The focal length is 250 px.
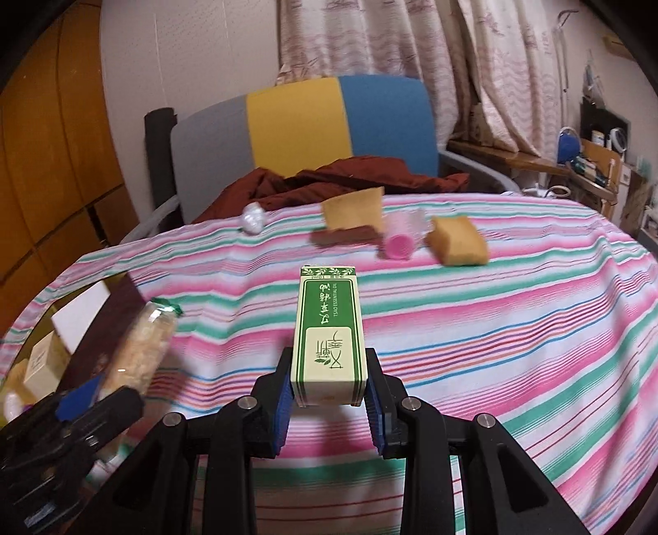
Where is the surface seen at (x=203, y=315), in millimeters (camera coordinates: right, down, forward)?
(-125, 27, 235)

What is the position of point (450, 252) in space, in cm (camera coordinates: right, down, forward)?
(13.3, -3.9, 24.8)

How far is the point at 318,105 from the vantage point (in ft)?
2.585

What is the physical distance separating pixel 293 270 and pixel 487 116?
118.1 cm

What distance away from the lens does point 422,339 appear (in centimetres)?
18.3

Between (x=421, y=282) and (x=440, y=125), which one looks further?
(x=440, y=125)

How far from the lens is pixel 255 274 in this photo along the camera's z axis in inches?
11.36

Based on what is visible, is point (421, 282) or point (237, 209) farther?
point (237, 209)

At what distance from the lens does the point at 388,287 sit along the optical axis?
0.784 feet

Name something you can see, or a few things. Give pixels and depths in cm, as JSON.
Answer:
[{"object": "pink roller", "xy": [399, 243], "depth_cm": 26.6}, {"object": "red-brown garment", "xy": [354, 177], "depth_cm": 53.5}, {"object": "crumpled white ball", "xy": [252, 218], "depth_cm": 37.5}]

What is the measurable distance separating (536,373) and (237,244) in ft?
1.270

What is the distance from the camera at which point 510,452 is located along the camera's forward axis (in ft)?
0.159

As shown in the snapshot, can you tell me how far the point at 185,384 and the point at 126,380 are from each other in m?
0.088

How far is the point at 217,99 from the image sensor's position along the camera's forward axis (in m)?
0.887

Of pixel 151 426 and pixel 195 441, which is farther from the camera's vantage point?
pixel 151 426

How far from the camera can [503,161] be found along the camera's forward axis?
0.721 meters

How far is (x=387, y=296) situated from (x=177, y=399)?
0.660ft

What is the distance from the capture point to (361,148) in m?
0.863
